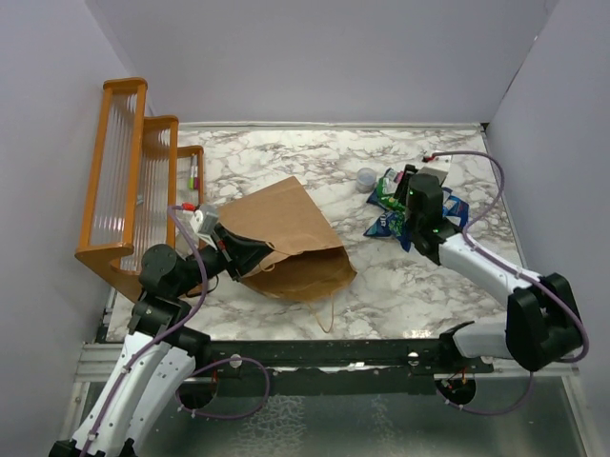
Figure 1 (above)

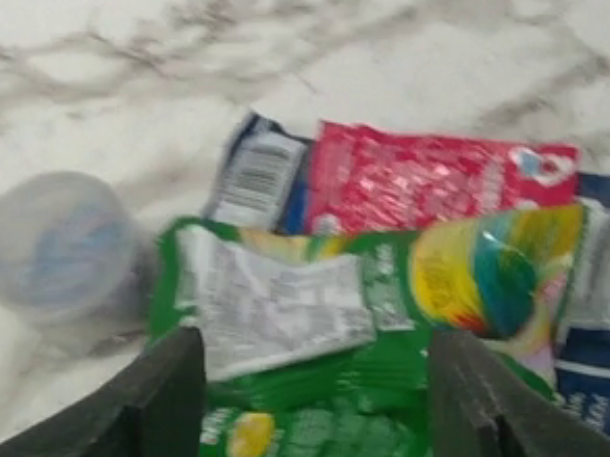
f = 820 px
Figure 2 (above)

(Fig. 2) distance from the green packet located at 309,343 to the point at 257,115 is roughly 127mm
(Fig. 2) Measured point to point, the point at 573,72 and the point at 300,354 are 204mm apart.
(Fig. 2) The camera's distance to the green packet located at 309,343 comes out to 264mm.
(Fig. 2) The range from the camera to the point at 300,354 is 261mm.
